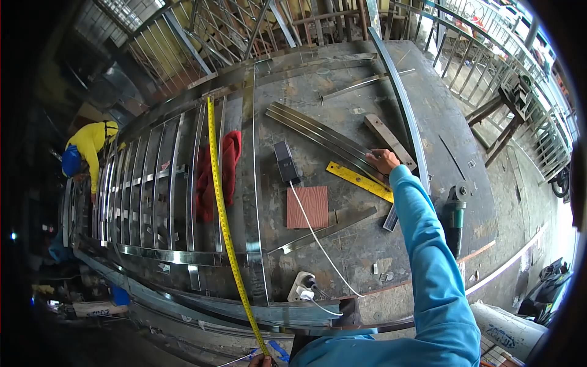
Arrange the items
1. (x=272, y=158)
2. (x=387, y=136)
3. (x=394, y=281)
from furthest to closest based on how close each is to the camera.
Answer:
(x=272, y=158) → (x=387, y=136) → (x=394, y=281)

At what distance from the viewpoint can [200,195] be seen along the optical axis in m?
0.71

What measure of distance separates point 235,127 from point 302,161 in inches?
14.55

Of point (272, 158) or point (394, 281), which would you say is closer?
point (394, 281)

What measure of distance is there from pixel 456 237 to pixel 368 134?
0.51 metres

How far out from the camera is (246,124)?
646 mm

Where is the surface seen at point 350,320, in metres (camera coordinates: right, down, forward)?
(0.194, 0.491, 0.532)

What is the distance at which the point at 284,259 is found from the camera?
2.004 ft

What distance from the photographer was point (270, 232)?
651 millimetres

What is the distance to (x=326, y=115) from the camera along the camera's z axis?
725mm

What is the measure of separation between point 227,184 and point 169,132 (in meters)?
0.65

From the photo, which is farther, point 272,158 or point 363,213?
point 272,158

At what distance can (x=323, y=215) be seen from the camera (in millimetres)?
619

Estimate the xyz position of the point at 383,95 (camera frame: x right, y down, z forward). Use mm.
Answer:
(383, -400, 708)

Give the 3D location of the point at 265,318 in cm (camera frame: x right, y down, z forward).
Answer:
(-9.8, 41.9, 47.7)

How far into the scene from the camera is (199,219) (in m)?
0.71

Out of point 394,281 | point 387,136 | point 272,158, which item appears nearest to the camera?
point 394,281

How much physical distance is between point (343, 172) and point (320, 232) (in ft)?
0.74

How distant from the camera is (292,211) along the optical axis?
64.5cm

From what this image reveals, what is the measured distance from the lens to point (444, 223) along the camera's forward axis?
522 mm

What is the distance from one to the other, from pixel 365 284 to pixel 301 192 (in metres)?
0.39

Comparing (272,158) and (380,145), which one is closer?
(380,145)

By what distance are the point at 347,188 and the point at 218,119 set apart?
22.71 inches
